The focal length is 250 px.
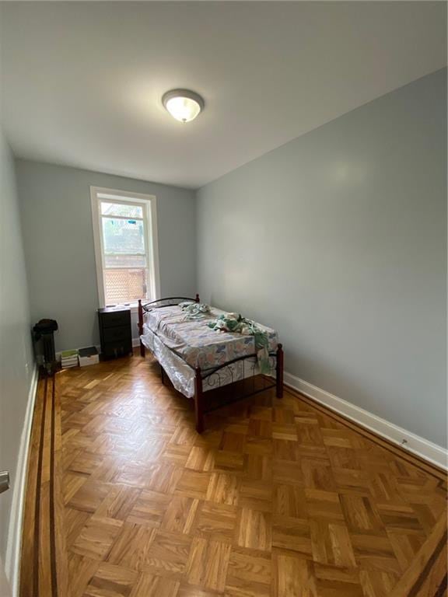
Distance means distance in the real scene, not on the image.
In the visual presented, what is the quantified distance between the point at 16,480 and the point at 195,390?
121cm

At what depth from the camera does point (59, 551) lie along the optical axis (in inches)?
48.4

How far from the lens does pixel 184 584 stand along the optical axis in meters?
1.11

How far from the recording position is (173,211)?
13.9 ft

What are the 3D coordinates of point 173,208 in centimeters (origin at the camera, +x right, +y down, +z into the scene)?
(-86, -155, 423)

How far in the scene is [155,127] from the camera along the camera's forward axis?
7.60ft

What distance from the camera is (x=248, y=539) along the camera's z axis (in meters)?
1.28

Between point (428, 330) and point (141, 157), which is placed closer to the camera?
point (428, 330)

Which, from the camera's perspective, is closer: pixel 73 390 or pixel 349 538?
pixel 349 538

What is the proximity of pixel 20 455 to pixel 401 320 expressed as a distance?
9.53 feet

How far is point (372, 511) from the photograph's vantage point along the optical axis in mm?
1432

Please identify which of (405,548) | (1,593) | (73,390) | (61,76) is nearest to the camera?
(1,593)

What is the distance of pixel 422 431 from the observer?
1826mm

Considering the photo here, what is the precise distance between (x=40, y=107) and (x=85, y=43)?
2.97 feet

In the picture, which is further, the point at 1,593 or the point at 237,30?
the point at 237,30

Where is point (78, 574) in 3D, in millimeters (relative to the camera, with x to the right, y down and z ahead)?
(-673, 1279, 1139)

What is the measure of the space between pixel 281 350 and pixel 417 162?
186 centimetres

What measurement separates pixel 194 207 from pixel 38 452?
3908mm

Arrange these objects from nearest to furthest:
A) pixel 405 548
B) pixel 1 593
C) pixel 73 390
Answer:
1. pixel 1 593
2. pixel 405 548
3. pixel 73 390

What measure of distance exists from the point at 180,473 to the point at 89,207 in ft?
11.6

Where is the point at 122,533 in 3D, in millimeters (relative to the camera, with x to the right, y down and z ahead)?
(-542, 1256, 1311)

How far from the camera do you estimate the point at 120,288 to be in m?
4.06

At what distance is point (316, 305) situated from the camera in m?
2.49
